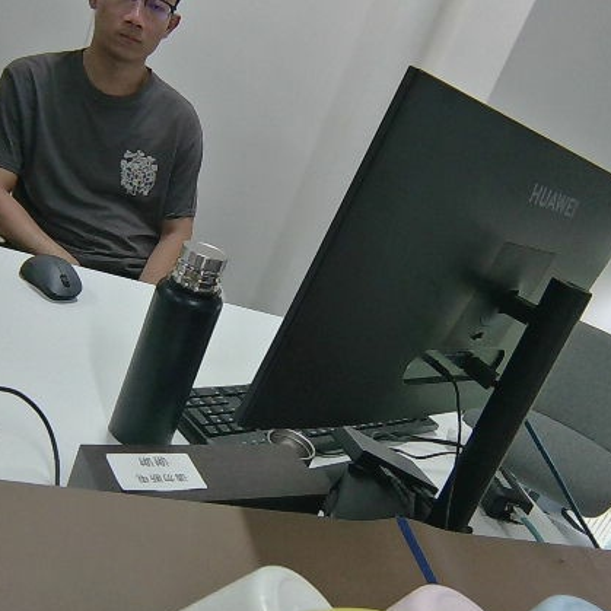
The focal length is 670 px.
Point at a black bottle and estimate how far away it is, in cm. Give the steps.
Position in the image: (165, 347)
Edges: (140, 335), (203, 357)
Span in pixels = √((203 − 140)² + (357 − 335)²) = 67 px
True span ≈ 6.8 cm
Distance = focal length × true span / span in pixels = 670 × 6.8 / 67 = 68.0 cm
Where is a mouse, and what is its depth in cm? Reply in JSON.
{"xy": [48, 277], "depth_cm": 97.3}
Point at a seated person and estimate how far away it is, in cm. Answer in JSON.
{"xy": [98, 152], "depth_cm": 148.0}
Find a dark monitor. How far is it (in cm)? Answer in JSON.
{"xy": [439, 269], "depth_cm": 59.8}
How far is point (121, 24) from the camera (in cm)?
133.7
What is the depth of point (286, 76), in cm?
230.0
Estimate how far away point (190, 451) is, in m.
0.633
